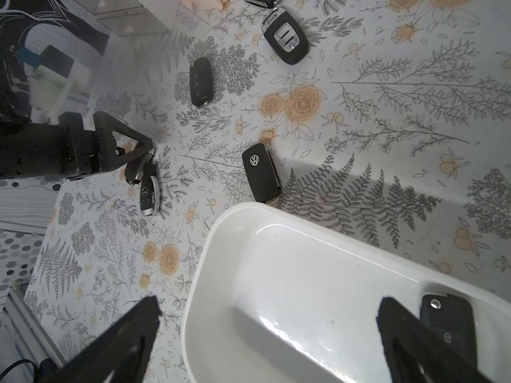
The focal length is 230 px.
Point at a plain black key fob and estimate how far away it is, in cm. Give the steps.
Position in the image: (258, 164)
Edge pixels: (252, 146), (269, 199)
Size in pixels = sqrt((269 - 252)^2 + (199 - 146)^2) = 56 px
Real size ≈ 6.3 cm
Depth = focal length * real size / size in pixels = 230 * 6.3 / 56 = 25.9 cm
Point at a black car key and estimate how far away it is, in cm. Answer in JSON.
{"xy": [285, 35], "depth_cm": 27.6}
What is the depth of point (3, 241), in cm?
48.0
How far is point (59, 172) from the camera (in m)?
0.272
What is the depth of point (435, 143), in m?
0.205
